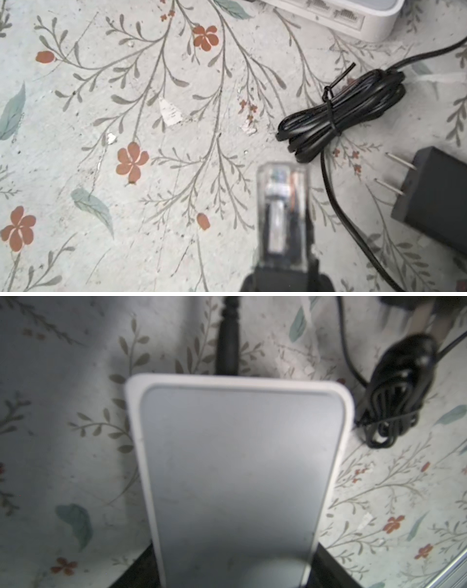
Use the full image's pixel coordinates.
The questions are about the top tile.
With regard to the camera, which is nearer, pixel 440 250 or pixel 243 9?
pixel 440 250

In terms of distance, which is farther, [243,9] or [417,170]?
[243,9]

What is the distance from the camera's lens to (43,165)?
211 millimetres

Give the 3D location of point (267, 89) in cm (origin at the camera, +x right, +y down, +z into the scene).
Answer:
(1.9, -2.9, 19.1)

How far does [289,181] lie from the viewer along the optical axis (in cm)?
8.1

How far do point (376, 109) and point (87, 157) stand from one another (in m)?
0.152

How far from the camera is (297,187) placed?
8.1 centimetres

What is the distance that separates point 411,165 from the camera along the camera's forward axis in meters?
0.172

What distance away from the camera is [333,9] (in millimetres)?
163

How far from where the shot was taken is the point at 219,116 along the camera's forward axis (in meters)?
0.195

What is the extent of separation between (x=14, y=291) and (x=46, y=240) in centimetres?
2.6

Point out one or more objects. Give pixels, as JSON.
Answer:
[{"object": "clear plug", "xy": [283, 216]}]

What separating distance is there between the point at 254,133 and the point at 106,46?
97mm

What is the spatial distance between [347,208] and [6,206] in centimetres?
17.6

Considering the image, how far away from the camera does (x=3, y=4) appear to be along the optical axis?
0.744 feet

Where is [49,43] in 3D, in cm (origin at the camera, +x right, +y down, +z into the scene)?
(-10.3, -5.7, 21.8)

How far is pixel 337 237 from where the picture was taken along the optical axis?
0.178m
